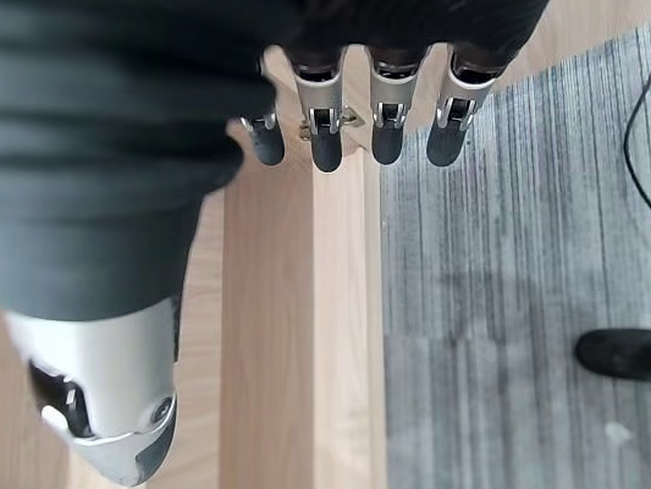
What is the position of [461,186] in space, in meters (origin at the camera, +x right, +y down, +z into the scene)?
(0.227, -0.098, 0.667)

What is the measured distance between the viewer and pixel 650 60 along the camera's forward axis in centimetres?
55.4

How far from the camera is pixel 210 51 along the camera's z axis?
0.165ft

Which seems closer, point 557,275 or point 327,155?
point 327,155

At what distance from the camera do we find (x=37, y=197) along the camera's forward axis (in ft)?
0.153

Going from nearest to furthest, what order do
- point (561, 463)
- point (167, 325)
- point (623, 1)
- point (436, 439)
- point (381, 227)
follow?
point (167, 325) → point (623, 1) → point (561, 463) → point (436, 439) → point (381, 227)

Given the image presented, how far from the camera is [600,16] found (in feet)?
1.617

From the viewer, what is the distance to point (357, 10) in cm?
7.1

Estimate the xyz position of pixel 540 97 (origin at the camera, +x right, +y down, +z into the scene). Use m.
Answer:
(0.330, -0.227, 0.619)

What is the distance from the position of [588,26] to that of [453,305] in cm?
41.8

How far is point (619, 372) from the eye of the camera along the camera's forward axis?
0.525 m

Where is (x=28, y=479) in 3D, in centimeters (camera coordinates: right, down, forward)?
(-31.5, 25.0, 39.7)

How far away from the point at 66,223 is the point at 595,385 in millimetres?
667

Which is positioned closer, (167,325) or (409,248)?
(167,325)

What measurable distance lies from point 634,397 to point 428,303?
0.957 ft

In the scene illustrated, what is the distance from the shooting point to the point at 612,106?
1.873 feet

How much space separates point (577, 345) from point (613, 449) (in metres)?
0.138

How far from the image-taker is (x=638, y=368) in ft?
1.681

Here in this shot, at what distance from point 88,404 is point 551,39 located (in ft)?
2.086

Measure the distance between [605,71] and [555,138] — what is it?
0.359 feet

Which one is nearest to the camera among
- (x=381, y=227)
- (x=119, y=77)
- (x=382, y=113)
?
(x=119, y=77)

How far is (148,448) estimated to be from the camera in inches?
3.05

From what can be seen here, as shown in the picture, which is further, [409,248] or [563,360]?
[409,248]
